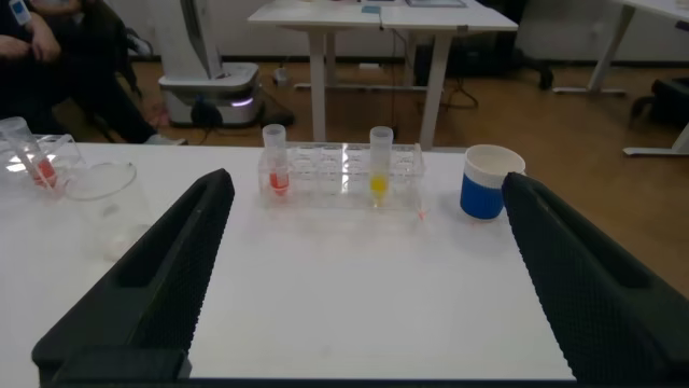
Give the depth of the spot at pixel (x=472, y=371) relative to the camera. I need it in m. The distance from the camera to the spot at pixel (x=472, y=371) comes out to 0.34 meters.
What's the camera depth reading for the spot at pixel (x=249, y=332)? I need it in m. In camera coordinates, the spot at pixel (x=249, y=332) has a depth of 0.37 meters.
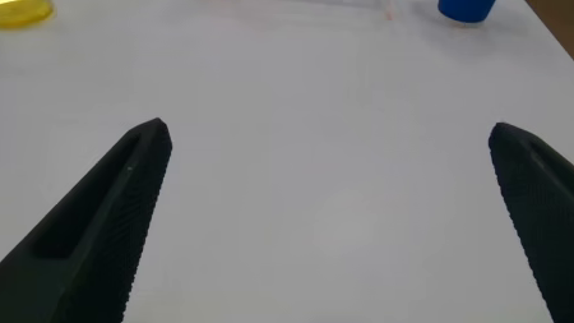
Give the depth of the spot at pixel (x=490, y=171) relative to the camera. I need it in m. The distance from the camera to the spot at pixel (x=490, y=171) comes out to 0.31 meters.
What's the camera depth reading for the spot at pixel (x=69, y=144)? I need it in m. In camera coordinates, the spot at pixel (x=69, y=144) has a depth of 0.31 meters.
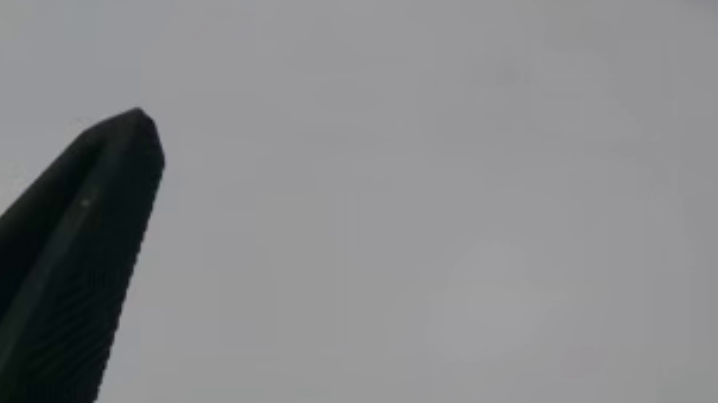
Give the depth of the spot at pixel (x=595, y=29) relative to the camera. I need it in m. The distance from the camera to the spot at pixel (x=595, y=29) comes out to 0.40 meters.
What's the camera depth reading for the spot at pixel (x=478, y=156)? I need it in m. In camera coordinates, the spot at pixel (x=478, y=156) has a depth of 0.33 meters.
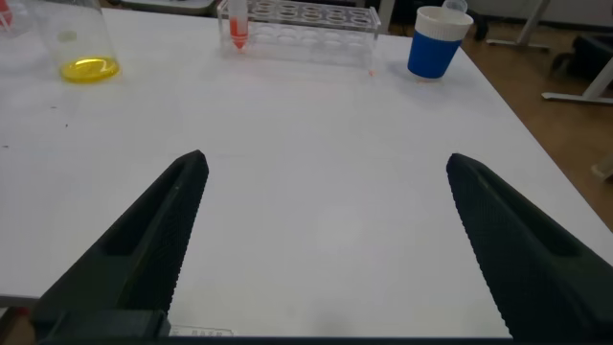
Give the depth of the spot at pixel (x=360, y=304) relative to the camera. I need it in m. The distance from the camera to the spot at pixel (x=360, y=304) comes out to 0.23 meters.
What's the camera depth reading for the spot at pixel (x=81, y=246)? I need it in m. In camera coordinates, the spot at pixel (x=81, y=246) has a depth of 0.24 meters.
